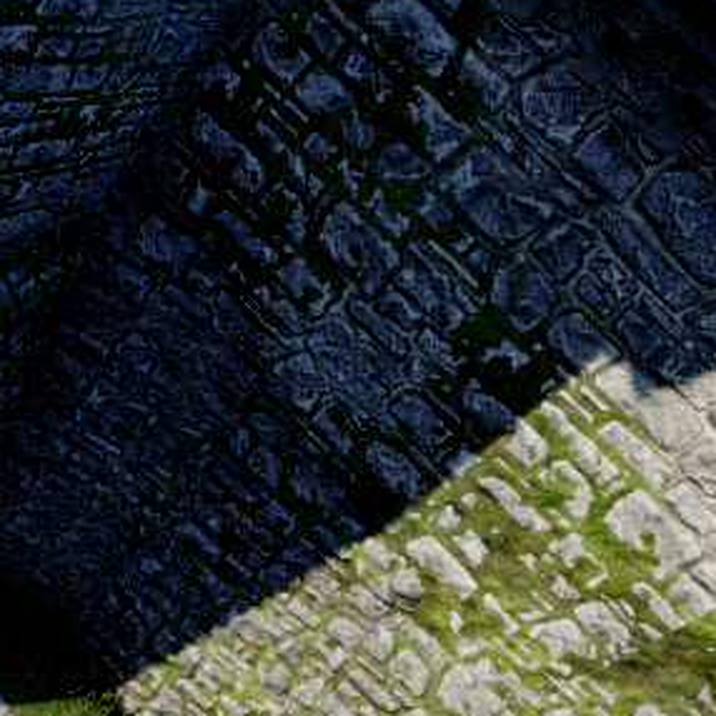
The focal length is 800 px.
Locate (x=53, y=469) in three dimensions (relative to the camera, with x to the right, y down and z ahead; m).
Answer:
(-4.83, 1.74, 12.36)

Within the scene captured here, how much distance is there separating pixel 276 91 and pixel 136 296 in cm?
354

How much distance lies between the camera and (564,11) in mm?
8333

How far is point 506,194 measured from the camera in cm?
923

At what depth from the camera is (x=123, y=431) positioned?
12178mm

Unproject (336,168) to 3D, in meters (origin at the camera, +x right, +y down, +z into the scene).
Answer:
(-0.30, -2.37, 9.90)

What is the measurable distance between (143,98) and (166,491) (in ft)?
19.5

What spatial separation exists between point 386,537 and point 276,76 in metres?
6.49

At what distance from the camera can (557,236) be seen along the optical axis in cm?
920

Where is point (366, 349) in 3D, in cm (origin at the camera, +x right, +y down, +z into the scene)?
(8, -14, 1066)

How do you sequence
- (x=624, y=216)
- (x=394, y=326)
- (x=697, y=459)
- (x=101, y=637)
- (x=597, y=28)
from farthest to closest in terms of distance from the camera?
(x=101, y=637)
(x=394, y=326)
(x=697, y=459)
(x=624, y=216)
(x=597, y=28)

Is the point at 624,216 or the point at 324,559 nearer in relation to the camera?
the point at 624,216

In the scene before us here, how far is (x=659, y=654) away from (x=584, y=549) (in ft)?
5.41

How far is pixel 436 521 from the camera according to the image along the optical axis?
11.2 m

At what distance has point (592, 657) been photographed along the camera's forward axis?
11039 millimetres

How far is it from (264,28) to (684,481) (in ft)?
24.1

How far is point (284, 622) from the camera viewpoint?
40.5ft

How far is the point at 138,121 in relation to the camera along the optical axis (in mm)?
9856

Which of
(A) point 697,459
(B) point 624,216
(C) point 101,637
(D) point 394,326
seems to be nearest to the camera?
(B) point 624,216

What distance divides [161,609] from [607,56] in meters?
10.2

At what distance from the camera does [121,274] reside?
36.4 feet

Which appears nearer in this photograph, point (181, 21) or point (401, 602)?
point (181, 21)

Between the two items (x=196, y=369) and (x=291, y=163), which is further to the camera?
(x=196, y=369)
